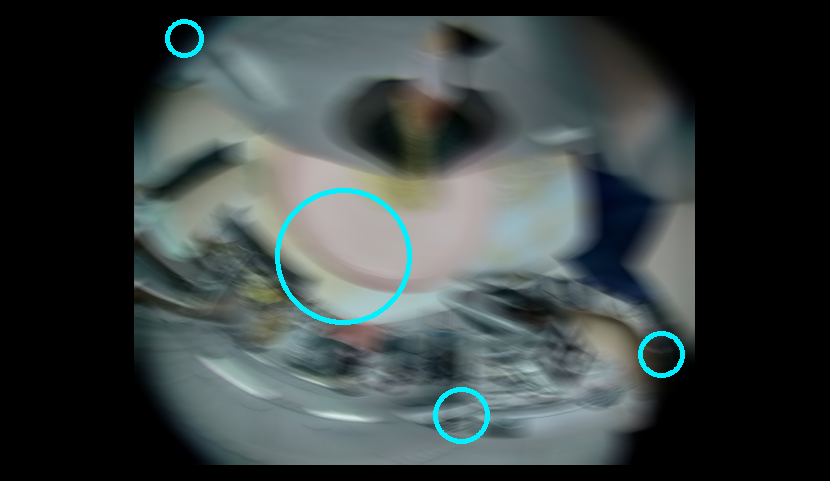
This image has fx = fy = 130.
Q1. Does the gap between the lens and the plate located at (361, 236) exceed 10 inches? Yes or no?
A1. No

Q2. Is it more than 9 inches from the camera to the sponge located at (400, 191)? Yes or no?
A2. No

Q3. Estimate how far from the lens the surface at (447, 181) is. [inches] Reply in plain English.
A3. Depth: 4.6 inches.

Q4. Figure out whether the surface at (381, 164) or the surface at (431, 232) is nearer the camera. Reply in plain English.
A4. The surface at (381, 164) is closest.

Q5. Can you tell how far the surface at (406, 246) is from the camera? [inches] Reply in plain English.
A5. It's about 7.2 inches away.

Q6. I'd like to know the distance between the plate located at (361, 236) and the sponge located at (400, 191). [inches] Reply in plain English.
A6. It's about 3.9 inches.

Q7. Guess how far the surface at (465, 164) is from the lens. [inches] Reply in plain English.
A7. Depth: 3.0 inches.

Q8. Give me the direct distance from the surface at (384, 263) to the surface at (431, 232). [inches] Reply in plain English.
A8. The distance is about 3.8 inches.

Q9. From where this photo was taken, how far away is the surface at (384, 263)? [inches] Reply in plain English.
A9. About 8.2 inches.

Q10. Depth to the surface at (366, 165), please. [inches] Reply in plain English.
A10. Maybe 3.0 inches.

